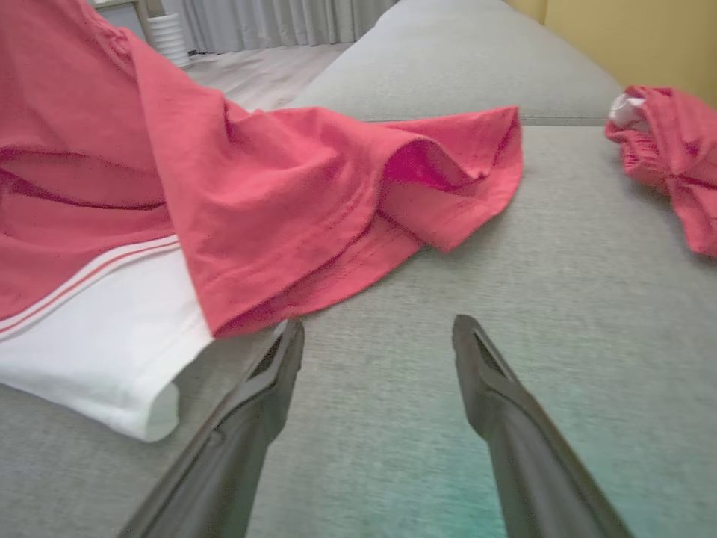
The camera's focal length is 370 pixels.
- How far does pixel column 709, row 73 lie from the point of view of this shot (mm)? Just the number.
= 420
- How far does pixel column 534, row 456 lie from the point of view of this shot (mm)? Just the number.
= 61
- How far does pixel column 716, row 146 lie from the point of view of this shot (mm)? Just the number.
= 176
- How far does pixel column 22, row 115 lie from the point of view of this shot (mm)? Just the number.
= 225
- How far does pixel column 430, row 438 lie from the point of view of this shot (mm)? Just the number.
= 121
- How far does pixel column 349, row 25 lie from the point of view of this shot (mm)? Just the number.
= 3220
